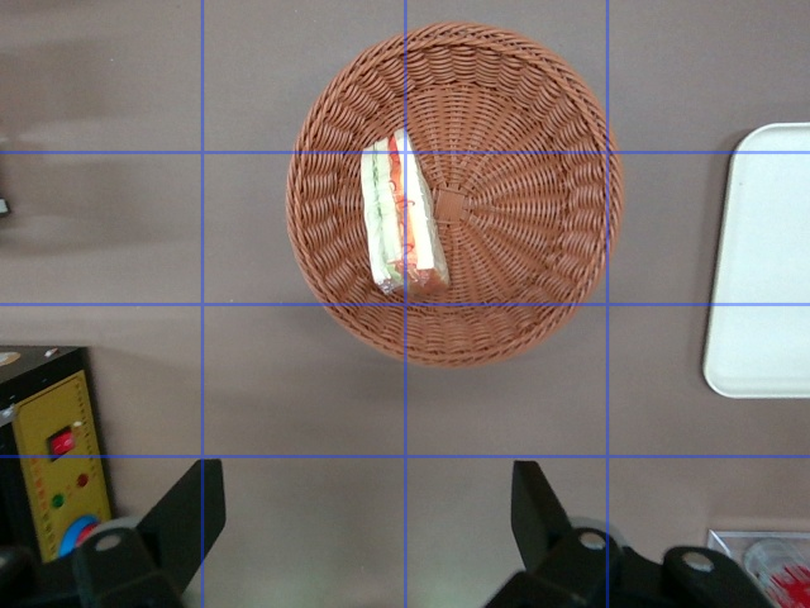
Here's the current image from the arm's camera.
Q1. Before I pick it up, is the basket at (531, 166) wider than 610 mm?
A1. no

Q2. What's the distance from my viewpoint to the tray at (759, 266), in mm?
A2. 476 mm

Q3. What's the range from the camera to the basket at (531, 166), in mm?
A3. 450 mm

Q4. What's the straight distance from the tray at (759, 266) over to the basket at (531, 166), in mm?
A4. 248 mm

